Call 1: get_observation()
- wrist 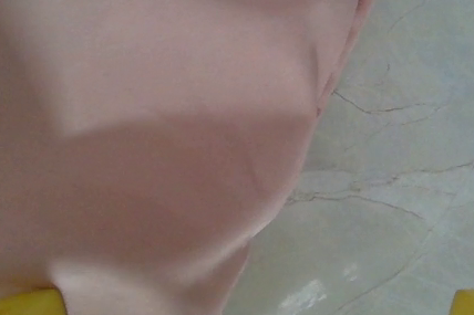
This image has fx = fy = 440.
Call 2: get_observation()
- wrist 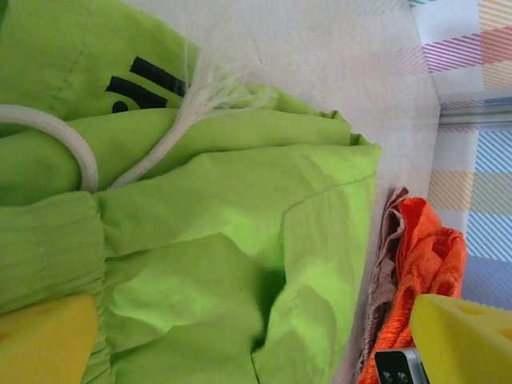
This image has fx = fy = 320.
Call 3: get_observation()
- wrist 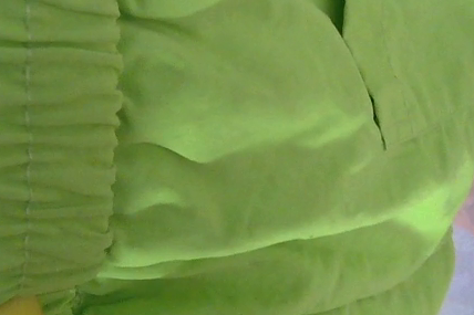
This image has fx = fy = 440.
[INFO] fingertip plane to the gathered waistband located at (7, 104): 0.009 m.
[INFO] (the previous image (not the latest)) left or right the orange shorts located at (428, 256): Right.
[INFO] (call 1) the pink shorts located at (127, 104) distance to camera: 0.122 m.
